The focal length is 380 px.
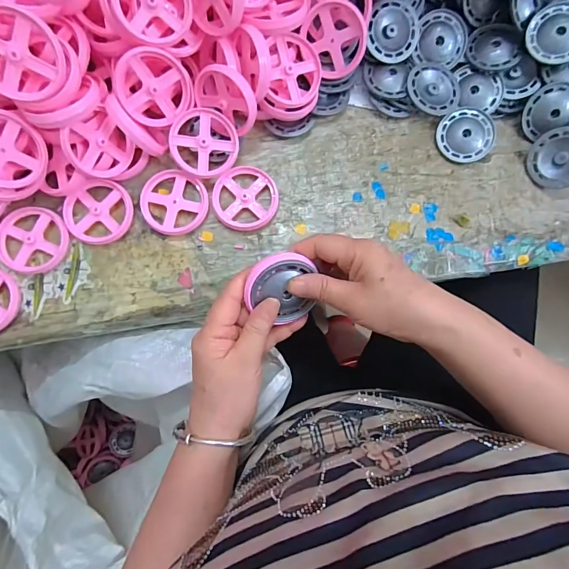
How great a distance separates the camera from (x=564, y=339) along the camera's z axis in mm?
1140

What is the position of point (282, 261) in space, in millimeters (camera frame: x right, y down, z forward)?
(-1, -18, 304)

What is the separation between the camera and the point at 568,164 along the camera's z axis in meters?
0.369

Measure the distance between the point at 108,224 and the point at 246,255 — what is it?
5.49 inches

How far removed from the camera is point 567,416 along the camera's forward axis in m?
0.260

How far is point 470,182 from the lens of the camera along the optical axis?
0.390 m

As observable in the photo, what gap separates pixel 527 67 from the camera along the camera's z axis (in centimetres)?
38.1

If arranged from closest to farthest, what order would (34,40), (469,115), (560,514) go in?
(560,514) < (34,40) < (469,115)

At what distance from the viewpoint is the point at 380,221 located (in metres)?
0.382

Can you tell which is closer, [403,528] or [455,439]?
[403,528]

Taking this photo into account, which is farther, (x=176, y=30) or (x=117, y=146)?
(x=117, y=146)

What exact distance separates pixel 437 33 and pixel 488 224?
208mm

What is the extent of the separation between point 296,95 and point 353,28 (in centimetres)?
8.1

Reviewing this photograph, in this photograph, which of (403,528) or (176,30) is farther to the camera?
(176,30)

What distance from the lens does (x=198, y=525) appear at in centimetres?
27.5

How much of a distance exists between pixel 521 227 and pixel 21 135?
48.8 centimetres

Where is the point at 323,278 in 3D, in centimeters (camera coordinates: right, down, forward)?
(3.1, -0.5, 29.6)

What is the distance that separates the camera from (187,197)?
1.266ft

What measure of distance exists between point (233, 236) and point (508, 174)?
0.971 ft

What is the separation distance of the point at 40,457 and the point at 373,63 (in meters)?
0.598

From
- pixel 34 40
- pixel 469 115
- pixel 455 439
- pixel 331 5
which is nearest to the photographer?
pixel 455 439

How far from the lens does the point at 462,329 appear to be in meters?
0.260

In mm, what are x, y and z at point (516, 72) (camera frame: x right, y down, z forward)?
(242, -221, 384)
